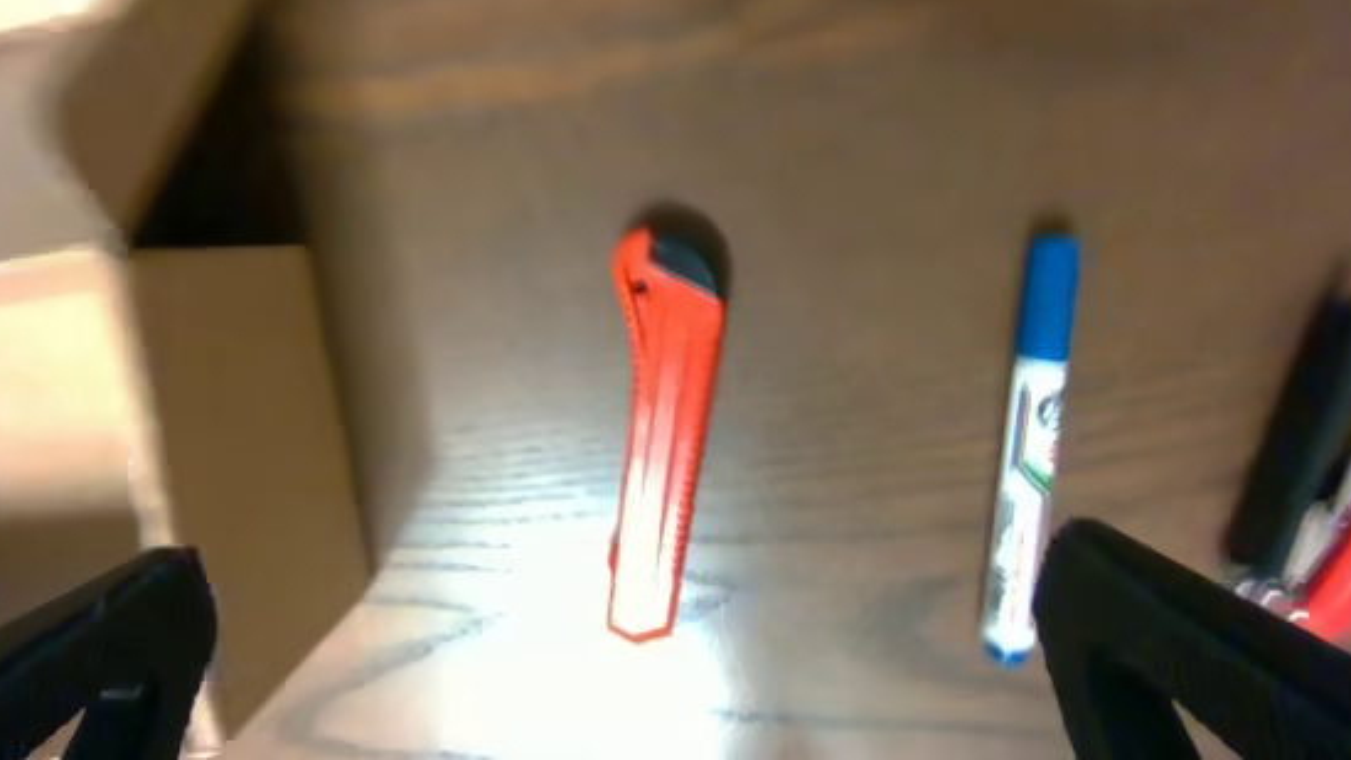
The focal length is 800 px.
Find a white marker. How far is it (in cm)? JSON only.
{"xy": [1034, 414], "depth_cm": 24.4}
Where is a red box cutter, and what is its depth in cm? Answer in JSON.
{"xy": [675, 306], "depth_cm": 25.7}
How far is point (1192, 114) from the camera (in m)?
0.238
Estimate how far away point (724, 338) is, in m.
0.269
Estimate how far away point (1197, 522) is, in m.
0.252
